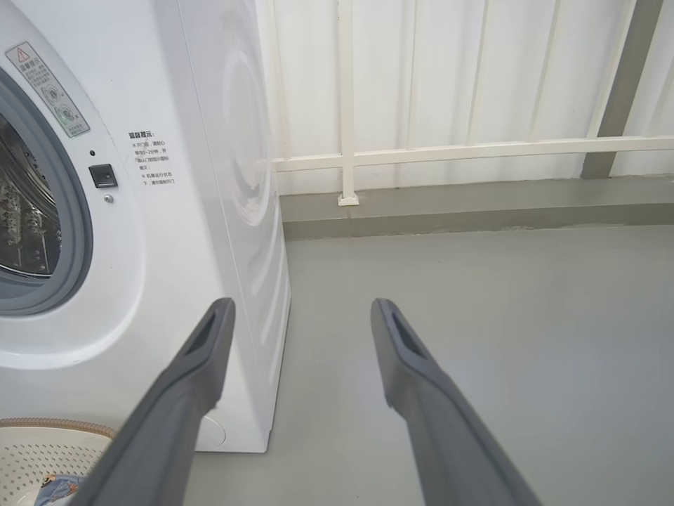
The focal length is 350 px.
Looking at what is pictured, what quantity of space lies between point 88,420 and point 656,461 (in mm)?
779

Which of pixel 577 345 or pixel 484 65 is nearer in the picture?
pixel 577 345

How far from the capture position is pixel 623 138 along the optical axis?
107.5 cm

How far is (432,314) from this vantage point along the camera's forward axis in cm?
78.4

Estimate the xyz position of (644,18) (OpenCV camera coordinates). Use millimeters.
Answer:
(795, -605, 948)

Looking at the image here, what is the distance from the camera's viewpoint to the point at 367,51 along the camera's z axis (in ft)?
3.24

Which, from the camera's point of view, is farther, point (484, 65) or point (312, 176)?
point (312, 176)

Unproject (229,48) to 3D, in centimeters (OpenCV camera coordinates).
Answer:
(-11.8, -22.7, 37.0)

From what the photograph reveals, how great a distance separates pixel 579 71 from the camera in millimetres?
1031

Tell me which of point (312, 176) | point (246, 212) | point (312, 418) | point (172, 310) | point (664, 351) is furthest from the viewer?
point (312, 176)

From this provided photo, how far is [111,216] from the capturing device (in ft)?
1.00

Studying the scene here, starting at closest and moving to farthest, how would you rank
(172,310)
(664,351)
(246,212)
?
(172,310) → (246,212) → (664,351)

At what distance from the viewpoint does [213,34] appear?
0.32 m

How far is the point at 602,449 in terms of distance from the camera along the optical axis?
1.698ft

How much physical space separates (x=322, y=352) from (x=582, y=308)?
1.796ft

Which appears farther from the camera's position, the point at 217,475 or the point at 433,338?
the point at 433,338

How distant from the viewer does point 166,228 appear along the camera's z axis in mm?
297

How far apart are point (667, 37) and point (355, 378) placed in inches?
47.86

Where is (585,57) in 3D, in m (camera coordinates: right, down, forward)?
(0.676, -0.535, 1.014)

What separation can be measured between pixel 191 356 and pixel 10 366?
0.52 meters

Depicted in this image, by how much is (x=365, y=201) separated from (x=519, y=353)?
67.4 centimetres

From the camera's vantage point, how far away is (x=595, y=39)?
990 millimetres

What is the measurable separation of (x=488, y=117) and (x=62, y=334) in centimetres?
115.6
